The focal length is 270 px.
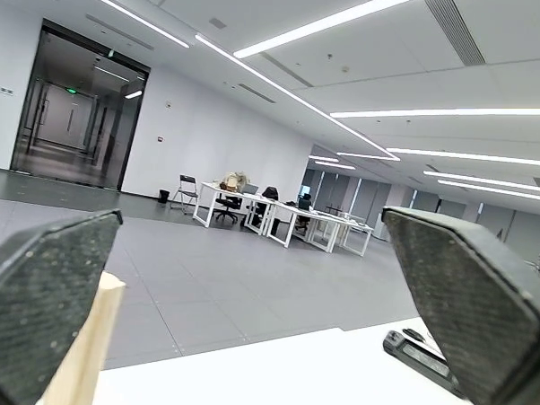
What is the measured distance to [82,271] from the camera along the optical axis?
7.2cm

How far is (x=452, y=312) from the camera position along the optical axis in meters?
0.06

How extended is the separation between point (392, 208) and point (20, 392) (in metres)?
0.10

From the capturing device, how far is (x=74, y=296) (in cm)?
6.8

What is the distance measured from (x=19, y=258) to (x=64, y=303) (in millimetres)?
18

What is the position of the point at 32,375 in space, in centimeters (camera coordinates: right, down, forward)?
(-4.9, 3.6, 5.4)

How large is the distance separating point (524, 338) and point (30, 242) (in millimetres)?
95

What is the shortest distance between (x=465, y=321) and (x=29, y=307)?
0.09m

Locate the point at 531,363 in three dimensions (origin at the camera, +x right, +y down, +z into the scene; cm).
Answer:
(4.4, 2.7, 4.5)

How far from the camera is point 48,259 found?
0.195 ft

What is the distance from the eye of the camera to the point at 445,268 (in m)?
0.07

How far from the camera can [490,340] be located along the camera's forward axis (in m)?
0.05

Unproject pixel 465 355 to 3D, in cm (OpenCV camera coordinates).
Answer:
(4.3, 3.3, 6.0)

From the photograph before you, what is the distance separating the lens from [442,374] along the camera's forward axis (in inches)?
24.57

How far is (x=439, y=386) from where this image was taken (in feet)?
2.02

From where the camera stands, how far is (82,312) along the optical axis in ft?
0.24
